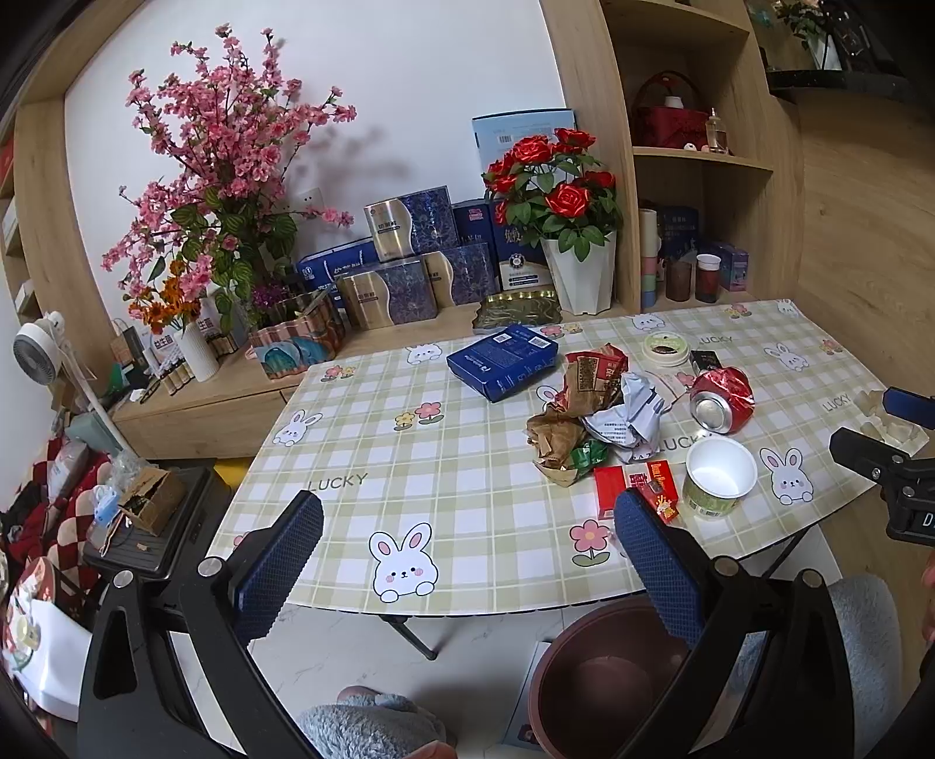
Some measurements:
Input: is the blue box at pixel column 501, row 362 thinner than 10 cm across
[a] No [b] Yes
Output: [a] No
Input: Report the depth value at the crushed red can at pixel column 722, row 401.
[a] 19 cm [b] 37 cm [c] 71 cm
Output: [b] 37 cm
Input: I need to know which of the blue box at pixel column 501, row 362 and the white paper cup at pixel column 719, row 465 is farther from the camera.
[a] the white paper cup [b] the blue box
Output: [b] the blue box
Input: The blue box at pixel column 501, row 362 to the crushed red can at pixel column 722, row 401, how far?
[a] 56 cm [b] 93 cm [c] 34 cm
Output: [c] 34 cm
